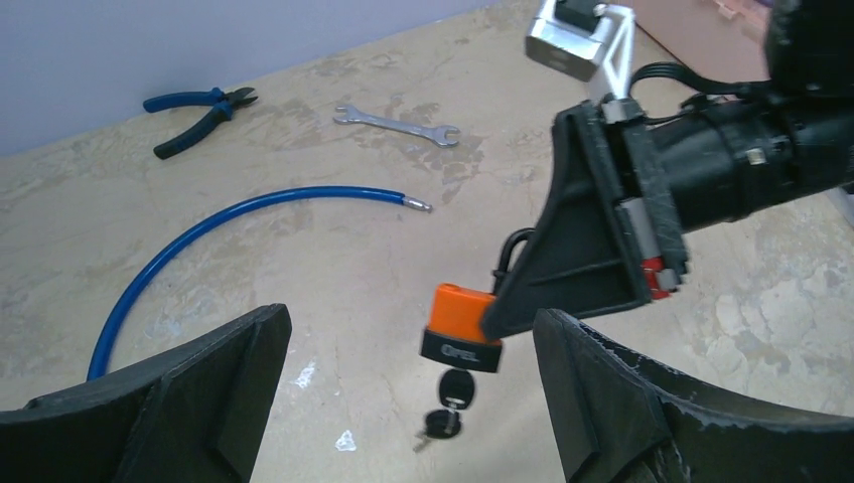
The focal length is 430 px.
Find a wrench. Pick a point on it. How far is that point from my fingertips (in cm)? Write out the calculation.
Where the fingertips would meet: pixel (410, 316), depth ≈ 14.8 cm
Wrench: pixel (437, 133), depth ≈ 54.8 cm
Forward = object depth - fingertip depth = 54.8 - 14.8 = 40.0 cm
Right of the fingertips ≈ 1.3 cm
Down from the fingertips ≈ -16.6 cm
Distance = √(forward² + right² + down²) = √(40.0² + 1.3² + (-16.6)²) = 43.3 cm
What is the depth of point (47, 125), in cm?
55.6
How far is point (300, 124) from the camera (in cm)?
57.1
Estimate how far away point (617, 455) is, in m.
0.084
